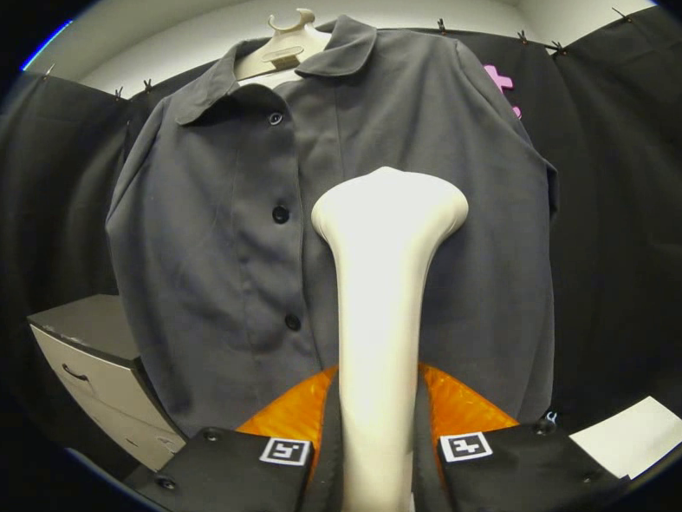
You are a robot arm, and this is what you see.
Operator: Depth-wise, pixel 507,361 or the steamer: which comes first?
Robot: steamer
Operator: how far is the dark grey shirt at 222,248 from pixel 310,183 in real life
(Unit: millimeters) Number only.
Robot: 103
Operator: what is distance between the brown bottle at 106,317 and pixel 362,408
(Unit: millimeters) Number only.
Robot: Not in this picture
